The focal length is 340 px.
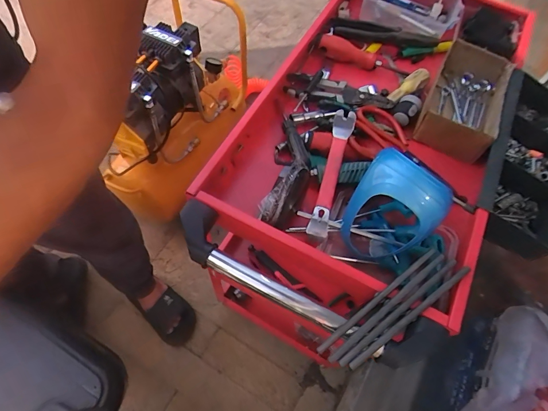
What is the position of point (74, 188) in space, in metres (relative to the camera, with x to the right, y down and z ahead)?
(-0.150, -0.013, 0.260)

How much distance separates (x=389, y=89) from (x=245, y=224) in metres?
0.38

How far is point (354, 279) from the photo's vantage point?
1.278 feet

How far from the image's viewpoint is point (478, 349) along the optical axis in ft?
2.23

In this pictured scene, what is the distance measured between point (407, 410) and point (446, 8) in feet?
2.72

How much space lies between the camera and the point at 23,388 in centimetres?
65.4

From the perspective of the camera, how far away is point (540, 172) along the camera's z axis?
499 millimetres

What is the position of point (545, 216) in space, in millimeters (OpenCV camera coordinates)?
(364, 15, 461)

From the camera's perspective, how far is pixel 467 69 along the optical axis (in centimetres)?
60.1

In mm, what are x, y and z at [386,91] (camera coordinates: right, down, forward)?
(194, -196, 594)

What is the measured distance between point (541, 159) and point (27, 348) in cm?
96.8

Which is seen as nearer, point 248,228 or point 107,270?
point 248,228

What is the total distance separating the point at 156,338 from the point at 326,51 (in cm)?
86.0

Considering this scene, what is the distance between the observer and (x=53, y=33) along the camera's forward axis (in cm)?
21.5

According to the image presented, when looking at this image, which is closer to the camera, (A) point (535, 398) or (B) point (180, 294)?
(A) point (535, 398)

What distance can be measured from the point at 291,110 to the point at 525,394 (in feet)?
1.83

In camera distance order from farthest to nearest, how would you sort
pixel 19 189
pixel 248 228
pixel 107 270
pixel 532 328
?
pixel 107 270
pixel 532 328
pixel 248 228
pixel 19 189

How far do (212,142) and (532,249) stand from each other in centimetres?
83.9

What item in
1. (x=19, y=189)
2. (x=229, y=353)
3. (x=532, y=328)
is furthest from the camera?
(x=229, y=353)

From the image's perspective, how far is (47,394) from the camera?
65.7cm

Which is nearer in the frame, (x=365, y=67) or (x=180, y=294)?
(x=365, y=67)

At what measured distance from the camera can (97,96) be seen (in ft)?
0.79

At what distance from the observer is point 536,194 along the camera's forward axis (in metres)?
0.46
